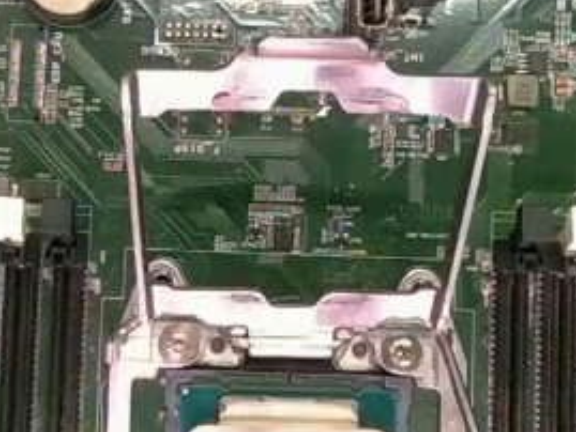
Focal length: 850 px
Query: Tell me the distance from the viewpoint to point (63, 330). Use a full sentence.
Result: Relative to the camera, point (63, 330) sits at a depth of 17.9 cm.
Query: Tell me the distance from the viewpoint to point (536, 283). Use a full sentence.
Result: Relative to the camera, point (536, 283) sits at a depth of 18.4 cm.
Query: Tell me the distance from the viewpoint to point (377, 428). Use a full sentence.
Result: Relative to the camera, point (377, 428) sits at a depth of 17.9 cm.
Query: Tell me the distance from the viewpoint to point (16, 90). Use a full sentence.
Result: Relative to the camera, point (16, 90) sits at a depth of 18.2 cm.
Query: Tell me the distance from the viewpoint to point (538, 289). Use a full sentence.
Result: Relative to the camera, point (538, 289) sits at a depth of 18.4 cm.
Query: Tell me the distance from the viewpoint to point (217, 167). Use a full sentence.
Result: Relative to the camera, point (217, 167) sits at a depth of 18.4 cm.
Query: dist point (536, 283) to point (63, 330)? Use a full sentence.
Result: Going straight from point (536, 283) to point (63, 330) covers 10.1 cm.
